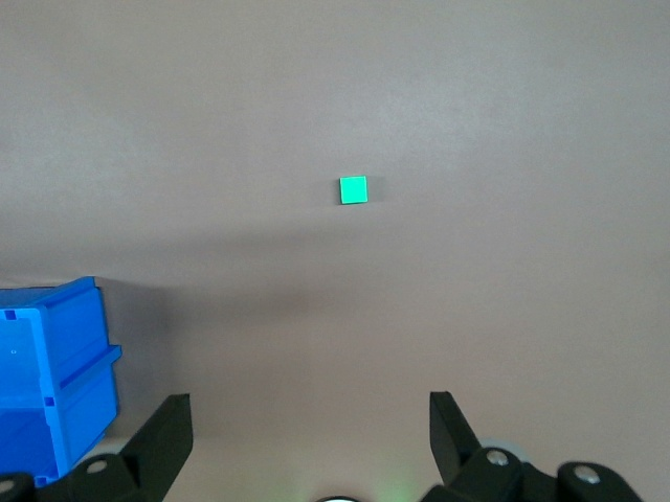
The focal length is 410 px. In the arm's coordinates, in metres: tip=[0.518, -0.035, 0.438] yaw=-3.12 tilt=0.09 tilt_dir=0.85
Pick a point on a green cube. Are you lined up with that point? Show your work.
Green cube: pixel (354, 185)
Spot straight below the gripper: (346, 237)
Gap right in the image ≈ 0.013 m
Gap up in the image ≈ 0.076 m
Image right, in the arm's axes = (cos(yaw), sin(yaw)) = (cos(-3.12), sin(-3.12)) = (-1.000, -0.022)
Image up, in the arm's axes = (-sin(yaw), cos(yaw)) = (0.022, -1.000)
Move = gap right × image right + gap up × image up = 0.013 × (-1.000, -0.022) + 0.076 × (0.022, -1.000) = (-0.011, -0.076) m
Goal = tip + move = (0.518, -0.035) + (-0.011, -0.076) = (0.507, -0.111) m
Length of the move = √((-0.011)² + (-0.076)²) = 0.077 m
Lined up (within 0.02 m)? 0.077 ≥ 0.02, so no
